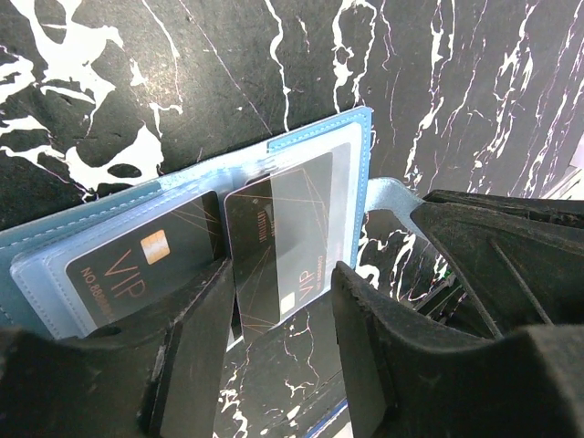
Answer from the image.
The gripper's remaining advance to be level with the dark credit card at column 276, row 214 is 0.6 inches.
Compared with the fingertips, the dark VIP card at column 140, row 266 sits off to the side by 1.8 inches left.
